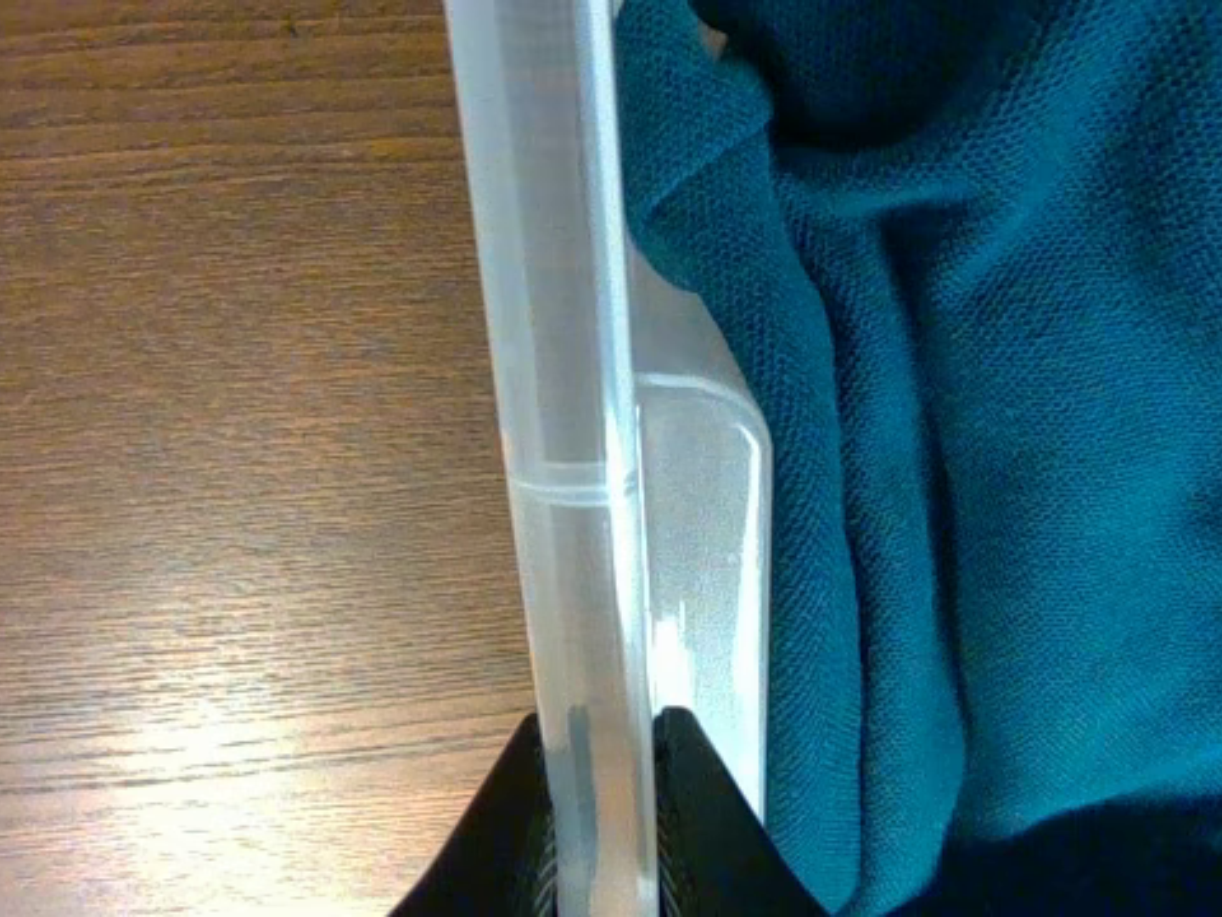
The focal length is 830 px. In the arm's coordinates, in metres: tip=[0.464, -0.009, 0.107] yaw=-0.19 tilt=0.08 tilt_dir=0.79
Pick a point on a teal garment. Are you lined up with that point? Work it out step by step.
Teal garment: pixel (1037, 220)
Spot straight below the gripper: (595, 414)
Error right in the image ≈ 0.094 m
Error up in the image ≈ 0.050 m
Image right, in the arm's axes = (cos(yaw), sin(yaw)) = (cos(-0.19), sin(-0.19)) = (0.982, -0.189)
Image up, in the arm's axes = (-sin(yaw), cos(yaw)) = (0.189, 0.982)
Move = error right × image right + error up × image up = 0.094 × (0.982, -0.189) + 0.050 × (0.189, 0.982) = (0.102, 0.031) m
New position = tip + move = (0.464, -0.009) + (0.102, 0.031) = (0.566, 0.022) m
Distance to move = √(0.102² + 0.031²) = 0.107 m
Lined up (within 0.02 m)? 0.107 ≥ 0.02, so no
